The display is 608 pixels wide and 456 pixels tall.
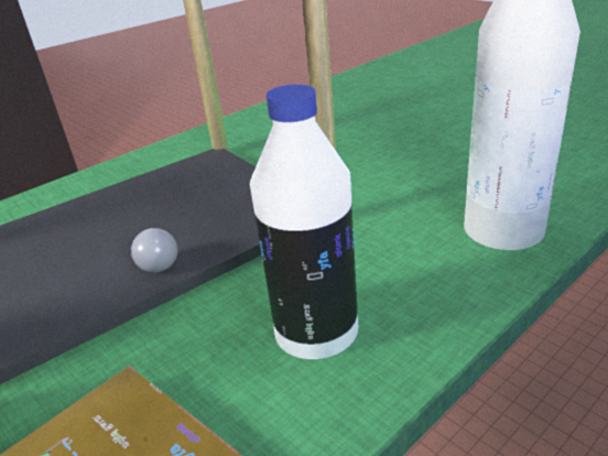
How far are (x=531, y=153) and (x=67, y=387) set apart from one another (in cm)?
40.0

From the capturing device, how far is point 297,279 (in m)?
0.379

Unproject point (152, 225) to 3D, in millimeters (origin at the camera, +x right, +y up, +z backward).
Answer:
(-150, 3, -577)

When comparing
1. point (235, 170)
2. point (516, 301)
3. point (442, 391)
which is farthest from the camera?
point (235, 170)

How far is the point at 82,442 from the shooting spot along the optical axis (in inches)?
14.00

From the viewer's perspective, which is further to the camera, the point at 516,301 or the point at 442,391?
the point at 516,301

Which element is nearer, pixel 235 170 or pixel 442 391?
pixel 442 391

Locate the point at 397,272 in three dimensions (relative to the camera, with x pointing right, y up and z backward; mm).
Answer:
(82, -39, -496)

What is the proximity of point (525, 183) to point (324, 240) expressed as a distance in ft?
0.685

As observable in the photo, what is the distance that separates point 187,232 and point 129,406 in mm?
215

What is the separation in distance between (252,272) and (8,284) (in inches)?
8.37

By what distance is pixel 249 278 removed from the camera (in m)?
0.510

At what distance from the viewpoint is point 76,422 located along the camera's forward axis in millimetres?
369

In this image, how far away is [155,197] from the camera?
0.625 meters

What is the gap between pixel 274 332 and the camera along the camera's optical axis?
17.24 inches

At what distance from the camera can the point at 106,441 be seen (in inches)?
13.94

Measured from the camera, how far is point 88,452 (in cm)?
34.9
